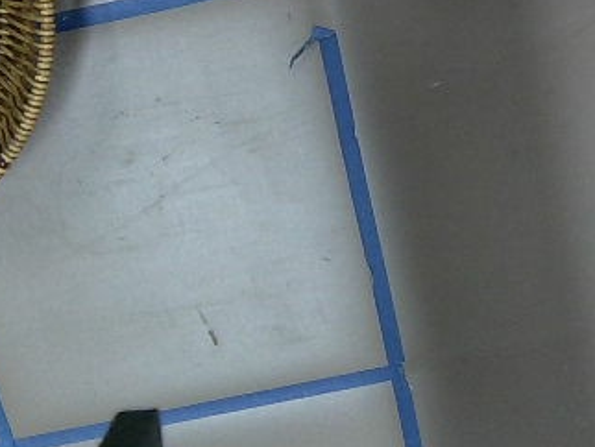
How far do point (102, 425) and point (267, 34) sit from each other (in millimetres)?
248

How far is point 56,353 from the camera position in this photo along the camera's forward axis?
0.499 meters

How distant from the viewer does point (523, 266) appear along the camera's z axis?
475mm

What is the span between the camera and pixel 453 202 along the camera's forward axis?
0.463 m

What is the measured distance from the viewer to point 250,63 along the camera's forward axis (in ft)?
1.444

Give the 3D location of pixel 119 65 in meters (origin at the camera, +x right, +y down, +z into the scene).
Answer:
(-0.092, -0.082, 0.442)

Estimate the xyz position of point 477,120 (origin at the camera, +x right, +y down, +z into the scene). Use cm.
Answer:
(9.6, -5.4, 44.7)

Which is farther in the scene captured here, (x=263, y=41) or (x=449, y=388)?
(x=449, y=388)

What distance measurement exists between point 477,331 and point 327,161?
13.2 centimetres

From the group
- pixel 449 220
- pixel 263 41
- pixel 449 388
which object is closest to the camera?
pixel 263 41

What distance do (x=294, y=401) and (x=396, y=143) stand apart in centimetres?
16.4

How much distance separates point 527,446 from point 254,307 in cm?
18.4

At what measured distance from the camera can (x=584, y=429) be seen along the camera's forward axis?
508 mm

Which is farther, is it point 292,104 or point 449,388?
point 449,388

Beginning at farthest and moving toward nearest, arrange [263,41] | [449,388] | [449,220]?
[449,388], [449,220], [263,41]

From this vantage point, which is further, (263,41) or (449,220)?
(449,220)

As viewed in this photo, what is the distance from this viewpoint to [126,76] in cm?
44.4

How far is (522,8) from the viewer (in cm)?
42.7

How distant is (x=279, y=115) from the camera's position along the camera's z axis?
17.68 inches

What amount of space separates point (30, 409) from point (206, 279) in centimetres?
13.1

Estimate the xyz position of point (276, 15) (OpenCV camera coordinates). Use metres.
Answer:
(-0.011, -0.106, 0.431)

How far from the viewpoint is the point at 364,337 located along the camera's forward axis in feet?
1.612

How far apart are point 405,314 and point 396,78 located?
0.135 m
